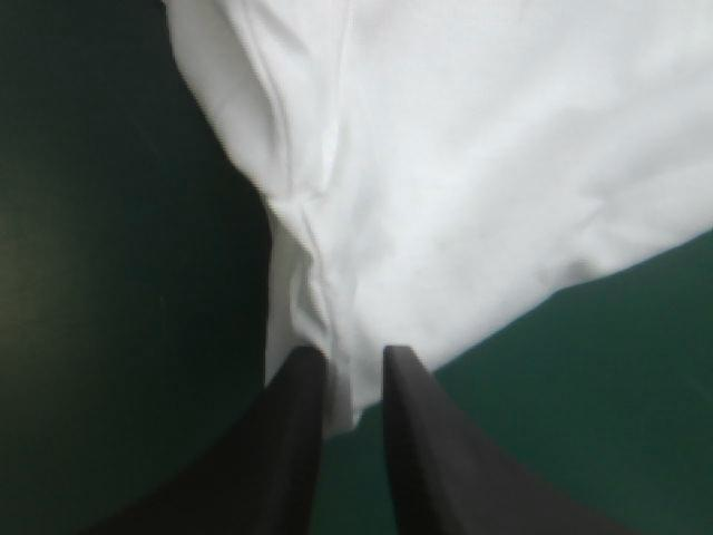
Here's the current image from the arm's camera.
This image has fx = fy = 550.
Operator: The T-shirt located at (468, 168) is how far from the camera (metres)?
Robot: 0.16
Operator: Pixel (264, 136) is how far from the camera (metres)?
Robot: 0.14
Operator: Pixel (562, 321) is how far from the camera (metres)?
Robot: 0.18
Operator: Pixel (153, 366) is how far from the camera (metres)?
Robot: 0.16
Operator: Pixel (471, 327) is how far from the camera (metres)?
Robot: 0.17
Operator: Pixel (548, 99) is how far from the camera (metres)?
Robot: 0.16
